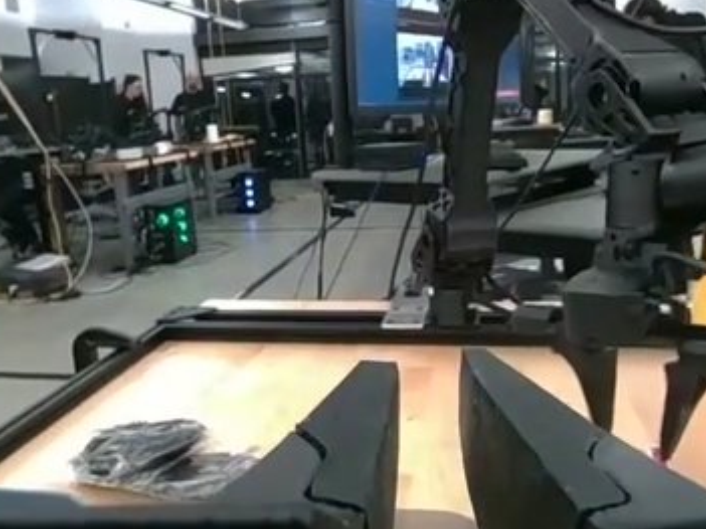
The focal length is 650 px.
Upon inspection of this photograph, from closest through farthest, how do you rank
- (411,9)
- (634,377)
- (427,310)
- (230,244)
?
1. (634,377)
2. (427,310)
3. (411,9)
4. (230,244)

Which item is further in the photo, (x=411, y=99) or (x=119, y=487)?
(x=411, y=99)

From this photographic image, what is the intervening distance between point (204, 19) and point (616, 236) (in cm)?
598.9

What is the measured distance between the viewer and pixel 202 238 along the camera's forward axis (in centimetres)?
559.9

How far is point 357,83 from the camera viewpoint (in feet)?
4.194

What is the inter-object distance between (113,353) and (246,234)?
4.948 meters

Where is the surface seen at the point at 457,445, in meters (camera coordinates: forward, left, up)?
(0.533, -0.085, -0.148)

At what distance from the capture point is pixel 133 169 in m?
5.016

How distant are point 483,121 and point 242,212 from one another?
5.700m

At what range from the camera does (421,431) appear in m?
0.560

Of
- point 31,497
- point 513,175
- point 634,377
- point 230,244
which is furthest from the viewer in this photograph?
point 230,244

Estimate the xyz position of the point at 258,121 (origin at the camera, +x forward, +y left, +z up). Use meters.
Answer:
(5.933, 0.861, 1.301)

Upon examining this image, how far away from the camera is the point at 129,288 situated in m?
4.269

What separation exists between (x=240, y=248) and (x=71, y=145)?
1.429 meters

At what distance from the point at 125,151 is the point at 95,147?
257 millimetres

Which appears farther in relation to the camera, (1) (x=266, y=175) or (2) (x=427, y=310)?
(1) (x=266, y=175)

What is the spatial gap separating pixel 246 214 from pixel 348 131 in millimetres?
4952

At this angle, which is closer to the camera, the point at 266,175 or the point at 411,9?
the point at 411,9

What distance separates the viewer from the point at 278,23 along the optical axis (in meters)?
5.903

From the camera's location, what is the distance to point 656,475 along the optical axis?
0.064m

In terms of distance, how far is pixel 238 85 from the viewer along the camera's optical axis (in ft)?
19.157

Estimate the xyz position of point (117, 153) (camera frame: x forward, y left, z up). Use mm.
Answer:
(4974, 1794, 844)

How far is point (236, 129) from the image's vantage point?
5931mm
